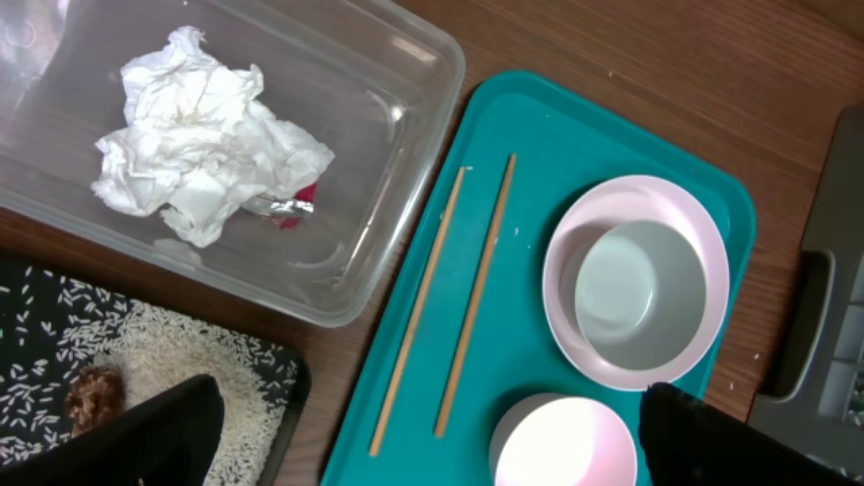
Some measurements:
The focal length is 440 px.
How far left or right of the fingertips is the round white plate at pixel (631, 197) (millimetres)? No need to be exact. Write numbers in words.
=> Right one hundred seventy-five millimetres
I need the offset from my fingertips to the white napkin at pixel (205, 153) along my own left/right, up/down and forward/back axes. I need it in millimetres. No need to be exact. Write numbers in words.
=> Left one hundred forty millimetres, up four millimetres, forward one hundred ninety-four millimetres
From the tips of the fingers, how far forward along the approach axis is the round white plate at pixel (631, 197) (millimetres)? No need to be exact. Write numbers in words.
=> Two hundred ninety-seven millimetres
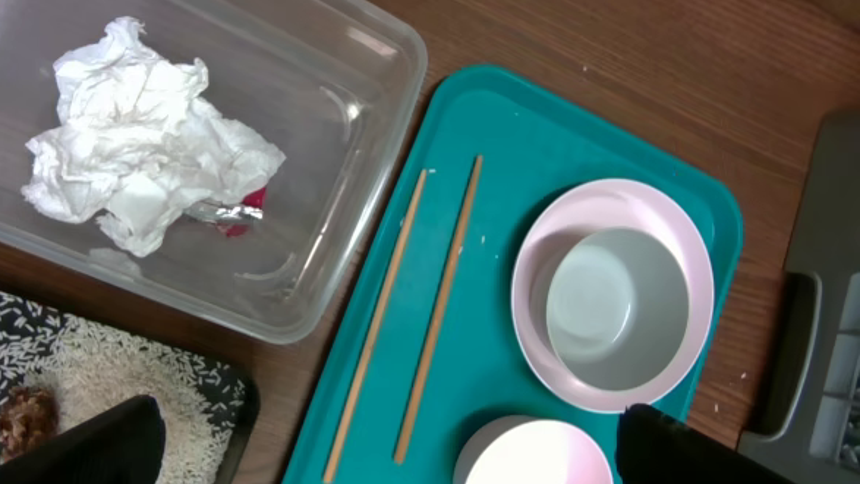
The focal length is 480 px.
How far left or right of the fingertips is the teal tray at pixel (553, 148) (millimetres)? No need to be exact. Write numbers in words.
=> Right one hundred thirty-two millimetres
From the tips of the fingers, how far forward along the approach axis is the brown food scrap (millimetres)? No need to be exact. Write numbers in words.
=> One hundred forty-two millimetres
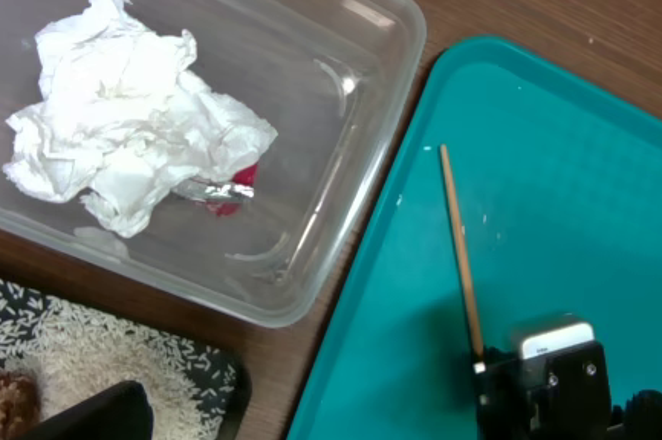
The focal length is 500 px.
How far left or right of the fingertips is the white napkin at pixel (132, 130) (millimetres)? No need to be exact. Write numbers in words.
=> Left one hundred forty-two millimetres
From the tips of the fingers, how far forward along the approach axis is the white napkin (millimetres)? No need to be exact. Write numbers in words.
=> One hundred ninety-eight millimetres
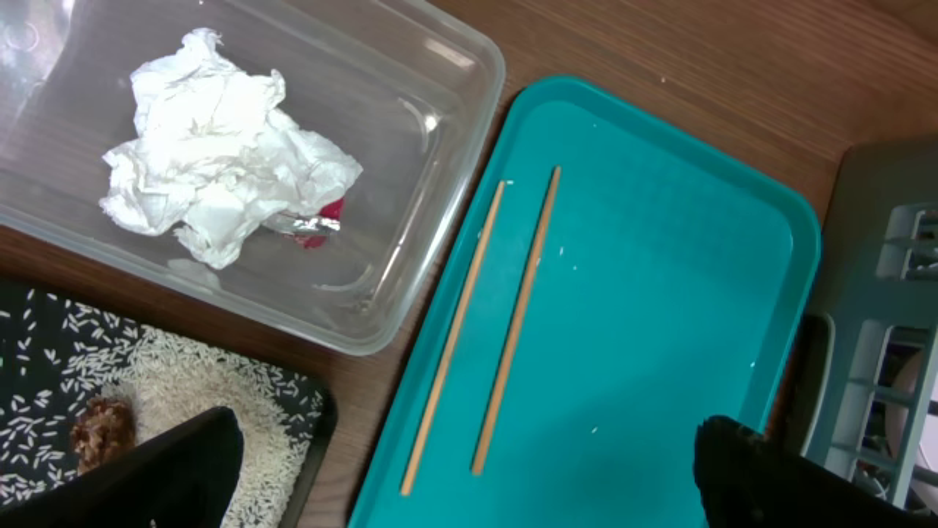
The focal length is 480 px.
How far left or right of the fingertips is the white napkin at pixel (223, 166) (millimetres)? No need to be exact. Write numbers in words.
=> Left one hundred forty-two millimetres
From the tips of the fingers, how far forward along the approach axis is the white napkin (millimetres)? No need to be exact. Write numbers in words.
=> One hundred ninety-eight millimetres
